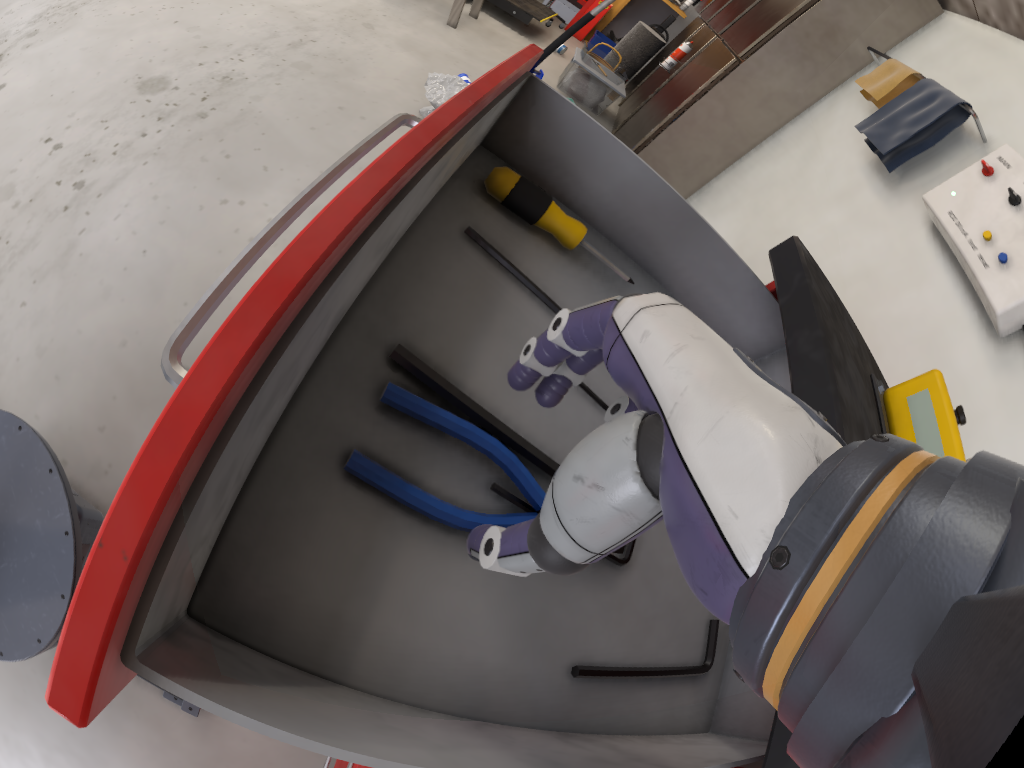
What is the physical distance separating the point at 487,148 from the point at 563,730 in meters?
0.482

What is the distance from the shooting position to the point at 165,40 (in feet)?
3.216

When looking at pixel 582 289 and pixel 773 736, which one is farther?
pixel 582 289

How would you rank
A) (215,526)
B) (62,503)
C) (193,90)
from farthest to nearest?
(193,90) → (62,503) → (215,526)

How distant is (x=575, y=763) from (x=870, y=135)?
1413mm

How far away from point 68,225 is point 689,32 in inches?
146.87

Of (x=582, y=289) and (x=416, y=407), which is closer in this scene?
(x=416, y=407)

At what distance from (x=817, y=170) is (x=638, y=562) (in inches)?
58.79

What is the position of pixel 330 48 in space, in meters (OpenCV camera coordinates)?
(-0.841, -1.555, 1.443)

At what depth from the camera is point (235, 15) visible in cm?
121.4

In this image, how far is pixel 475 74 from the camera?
1926 mm

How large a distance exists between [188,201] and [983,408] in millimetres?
1920

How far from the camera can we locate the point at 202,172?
0.974 meters

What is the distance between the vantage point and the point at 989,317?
1.455ft

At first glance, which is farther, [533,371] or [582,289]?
[582,289]

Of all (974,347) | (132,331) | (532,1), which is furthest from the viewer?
(532,1)

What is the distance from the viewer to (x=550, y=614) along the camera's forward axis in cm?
24.3

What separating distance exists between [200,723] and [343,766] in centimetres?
34.5

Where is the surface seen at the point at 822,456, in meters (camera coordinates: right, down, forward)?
(0.059, 0.014, 0.066)

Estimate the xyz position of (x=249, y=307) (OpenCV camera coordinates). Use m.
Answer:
(-0.077, -0.022, 0.109)

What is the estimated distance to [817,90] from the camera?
1157 millimetres

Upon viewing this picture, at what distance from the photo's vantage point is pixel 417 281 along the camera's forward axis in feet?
0.914

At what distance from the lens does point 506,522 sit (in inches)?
9.29
